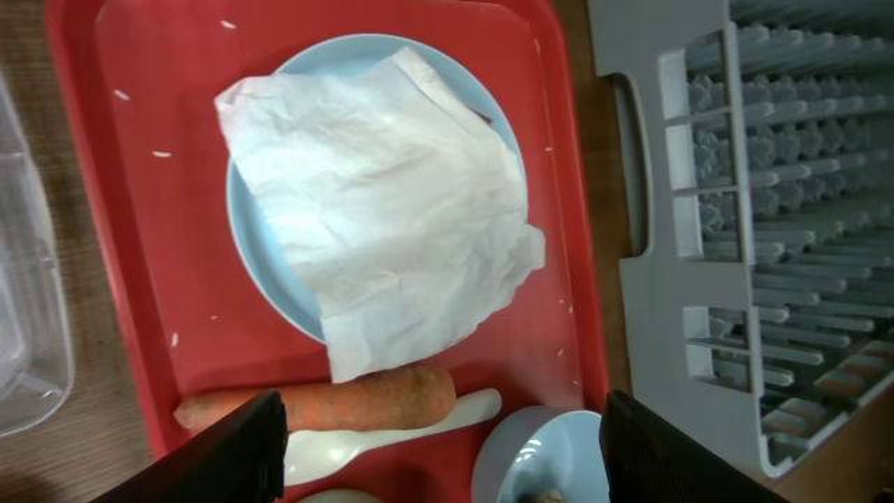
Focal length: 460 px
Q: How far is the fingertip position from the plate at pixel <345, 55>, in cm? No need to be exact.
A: 21 cm.
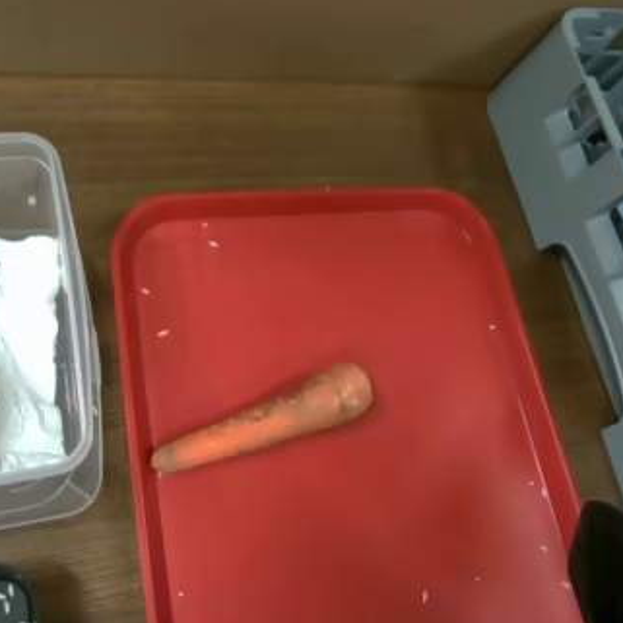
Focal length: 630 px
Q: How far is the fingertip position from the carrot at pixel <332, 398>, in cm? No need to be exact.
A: 30 cm.
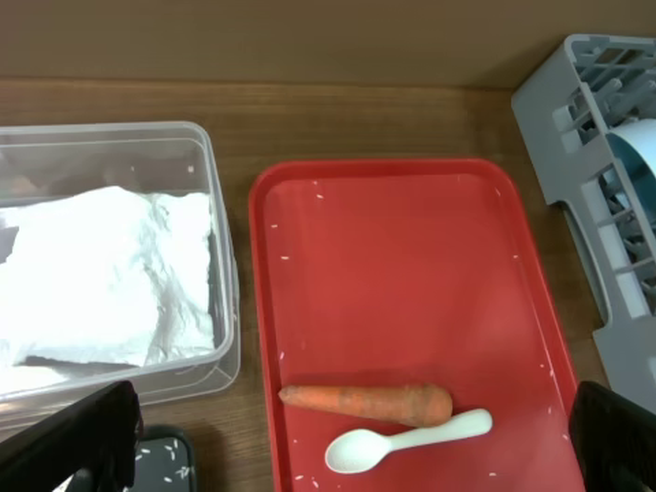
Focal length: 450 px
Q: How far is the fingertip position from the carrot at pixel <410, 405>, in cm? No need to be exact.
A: 29 cm.
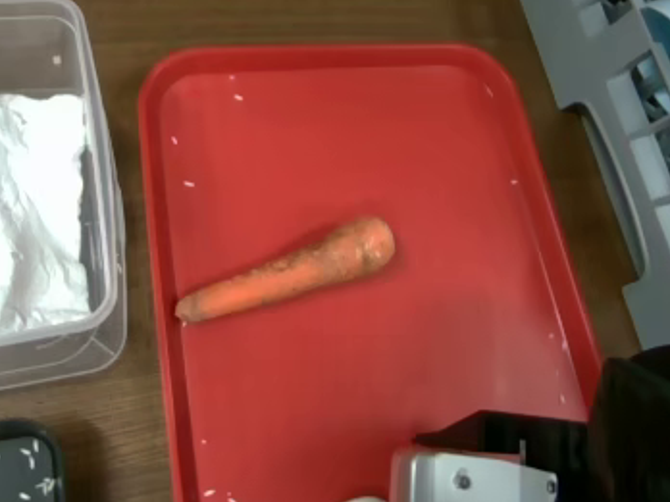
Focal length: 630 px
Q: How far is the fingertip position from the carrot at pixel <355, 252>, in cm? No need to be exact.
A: 31 cm.
